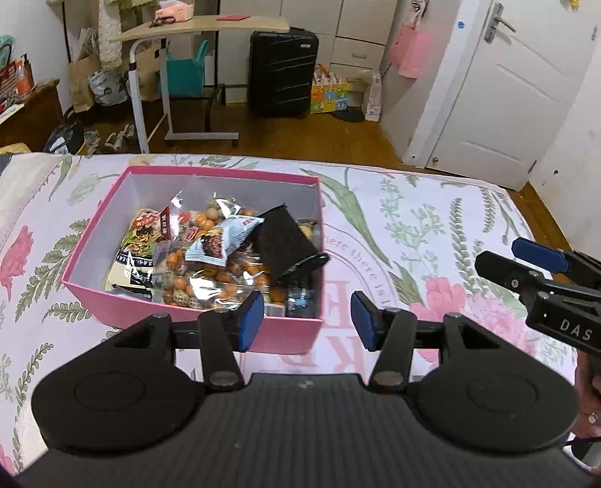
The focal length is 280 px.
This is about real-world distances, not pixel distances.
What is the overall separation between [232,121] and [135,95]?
75.2 cm

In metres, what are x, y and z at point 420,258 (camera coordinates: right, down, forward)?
(0.195, 0.042, 0.436)

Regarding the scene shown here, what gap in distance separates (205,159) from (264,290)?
0.368 metres

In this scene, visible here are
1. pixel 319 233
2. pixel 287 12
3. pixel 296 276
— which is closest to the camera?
pixel 296 276

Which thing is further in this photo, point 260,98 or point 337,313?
point 260,98

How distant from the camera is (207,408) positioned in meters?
0.050

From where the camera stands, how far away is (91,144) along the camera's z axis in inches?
44.23

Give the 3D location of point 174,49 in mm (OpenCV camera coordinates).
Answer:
(-791, -1131, 1326)

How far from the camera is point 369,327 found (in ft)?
0.352

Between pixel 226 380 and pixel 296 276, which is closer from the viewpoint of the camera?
pixel 226 380

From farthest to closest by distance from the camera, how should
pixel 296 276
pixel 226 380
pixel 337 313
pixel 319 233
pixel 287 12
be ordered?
1. pixel 287 12
2. pixel 337 313
3. pixel 319 233
4. pixel 296 276
5. pixel 226 380

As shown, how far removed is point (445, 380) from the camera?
5.5 cm

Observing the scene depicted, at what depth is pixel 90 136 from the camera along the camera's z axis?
3.739 feet

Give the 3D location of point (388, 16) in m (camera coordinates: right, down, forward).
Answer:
(0.534, -1.342, 1.295)

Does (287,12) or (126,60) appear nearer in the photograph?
(126,60)

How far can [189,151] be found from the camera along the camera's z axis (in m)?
1.244

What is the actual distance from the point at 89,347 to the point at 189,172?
281 mm

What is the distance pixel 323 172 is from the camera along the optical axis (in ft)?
1.849

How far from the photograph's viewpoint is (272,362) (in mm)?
307

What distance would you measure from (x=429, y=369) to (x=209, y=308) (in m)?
0.281

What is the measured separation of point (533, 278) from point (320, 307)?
17.9 centimetres

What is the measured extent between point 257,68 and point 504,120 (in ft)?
4.535

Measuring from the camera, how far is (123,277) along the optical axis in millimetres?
310
